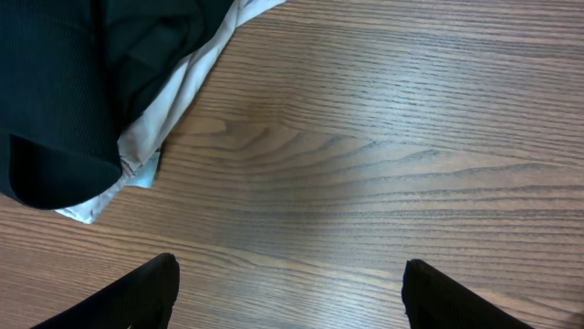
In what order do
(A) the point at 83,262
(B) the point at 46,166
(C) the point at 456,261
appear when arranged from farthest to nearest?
1. (A) the point at 83,262
2. (C) the point at 456,261
3. (B) the point at 46,166

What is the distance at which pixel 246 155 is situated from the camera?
27.1 cm

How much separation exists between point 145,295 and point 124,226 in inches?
10.33

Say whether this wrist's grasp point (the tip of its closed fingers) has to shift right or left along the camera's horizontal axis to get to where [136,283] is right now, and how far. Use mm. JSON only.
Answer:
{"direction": "left", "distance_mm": 37}

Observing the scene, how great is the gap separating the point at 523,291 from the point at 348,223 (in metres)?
0.169

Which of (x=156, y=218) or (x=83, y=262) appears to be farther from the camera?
(x=83, y=262)

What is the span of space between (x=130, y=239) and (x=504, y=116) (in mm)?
364

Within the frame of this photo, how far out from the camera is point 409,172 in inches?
10.08

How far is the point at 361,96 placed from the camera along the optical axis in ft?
0.818

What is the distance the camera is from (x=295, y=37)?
0.247m

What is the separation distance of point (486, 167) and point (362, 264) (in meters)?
0.137

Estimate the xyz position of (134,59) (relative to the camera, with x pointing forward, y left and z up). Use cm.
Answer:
(16.2, 8.7, 5.8)

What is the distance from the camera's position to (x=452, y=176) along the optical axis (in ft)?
0.829

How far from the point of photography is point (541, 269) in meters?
0.258

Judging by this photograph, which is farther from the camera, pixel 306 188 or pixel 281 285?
pixel 281 285

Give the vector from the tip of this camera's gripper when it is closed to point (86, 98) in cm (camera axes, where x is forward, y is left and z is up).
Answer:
(4.8, 10.0, 6.6)

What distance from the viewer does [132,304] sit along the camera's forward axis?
70mm

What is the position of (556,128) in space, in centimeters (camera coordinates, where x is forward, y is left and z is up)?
(23.6, -21.1, 3.0)

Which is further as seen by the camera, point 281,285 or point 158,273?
point 281,285

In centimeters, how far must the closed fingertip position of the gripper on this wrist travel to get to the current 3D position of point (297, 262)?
19.9

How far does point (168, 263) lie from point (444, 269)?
0.260 metres

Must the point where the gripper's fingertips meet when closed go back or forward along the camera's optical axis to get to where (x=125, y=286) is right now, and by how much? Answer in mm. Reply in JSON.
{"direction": "back", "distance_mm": 26}

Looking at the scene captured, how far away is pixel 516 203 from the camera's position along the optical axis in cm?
25.0

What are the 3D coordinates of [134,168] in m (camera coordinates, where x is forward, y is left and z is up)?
(0.196, 0.106, -0.002)

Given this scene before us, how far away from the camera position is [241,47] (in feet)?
0.831

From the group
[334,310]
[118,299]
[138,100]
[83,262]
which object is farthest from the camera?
[83,262]

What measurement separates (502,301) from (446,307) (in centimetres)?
26.7
